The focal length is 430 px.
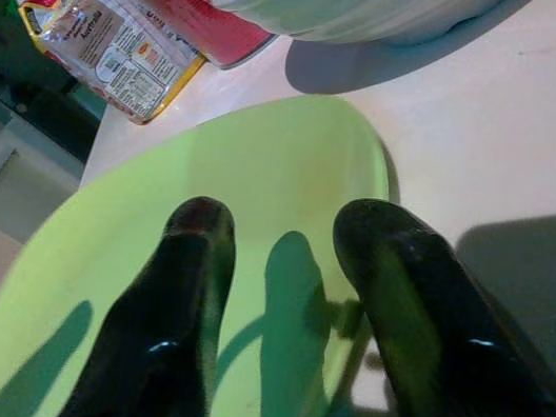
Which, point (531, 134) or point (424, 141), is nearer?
point (531, 134)

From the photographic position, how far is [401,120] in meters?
0.15

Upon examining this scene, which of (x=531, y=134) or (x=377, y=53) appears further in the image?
(x=377, y=53)

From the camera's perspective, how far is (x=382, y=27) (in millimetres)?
147

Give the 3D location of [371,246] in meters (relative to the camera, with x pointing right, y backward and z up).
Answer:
(0.019, -0.090, -0.008)

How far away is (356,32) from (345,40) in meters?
0.01

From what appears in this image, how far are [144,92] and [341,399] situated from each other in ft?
1.18

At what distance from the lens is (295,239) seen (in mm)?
149

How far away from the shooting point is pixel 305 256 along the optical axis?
14.1 centimetres

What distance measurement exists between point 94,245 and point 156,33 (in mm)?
215

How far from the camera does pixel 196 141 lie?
252 mm

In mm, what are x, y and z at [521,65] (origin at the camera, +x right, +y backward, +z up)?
(76, -132, 44)

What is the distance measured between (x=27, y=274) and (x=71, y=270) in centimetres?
3.3

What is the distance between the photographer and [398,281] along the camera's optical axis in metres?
0.08

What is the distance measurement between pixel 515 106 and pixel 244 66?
0.23 meters

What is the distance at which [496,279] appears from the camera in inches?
3.88

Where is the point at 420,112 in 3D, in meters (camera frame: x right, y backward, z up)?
(0.050, -0.151, 0.034)

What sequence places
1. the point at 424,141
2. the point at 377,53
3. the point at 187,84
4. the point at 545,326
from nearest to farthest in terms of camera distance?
1. the point at 545,326
2. the point at 424,141
3. the point at 377,53
4. the point at 187,84

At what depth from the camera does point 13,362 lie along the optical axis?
22.8 cm

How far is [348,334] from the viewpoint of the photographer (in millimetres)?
110

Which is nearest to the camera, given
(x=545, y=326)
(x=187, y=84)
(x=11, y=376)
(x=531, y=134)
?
(x=545, y=326)

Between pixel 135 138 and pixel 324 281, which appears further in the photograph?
pixel 135 138

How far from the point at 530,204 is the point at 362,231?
0.04 meters
